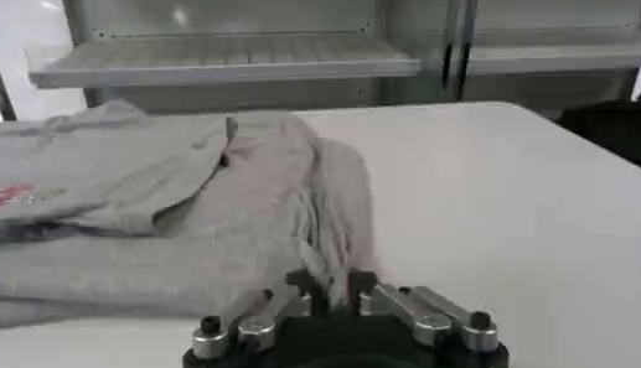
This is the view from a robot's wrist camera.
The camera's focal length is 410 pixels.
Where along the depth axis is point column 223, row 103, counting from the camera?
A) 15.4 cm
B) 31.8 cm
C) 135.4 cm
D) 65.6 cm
C)
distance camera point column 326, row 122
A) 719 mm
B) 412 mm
B)
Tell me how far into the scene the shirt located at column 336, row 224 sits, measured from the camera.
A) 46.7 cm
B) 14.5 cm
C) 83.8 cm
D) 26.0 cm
D)
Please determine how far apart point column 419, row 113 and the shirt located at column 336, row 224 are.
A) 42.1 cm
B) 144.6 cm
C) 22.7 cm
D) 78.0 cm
C)
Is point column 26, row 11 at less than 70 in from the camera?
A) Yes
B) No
A)
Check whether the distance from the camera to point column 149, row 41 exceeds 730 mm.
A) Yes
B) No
A)
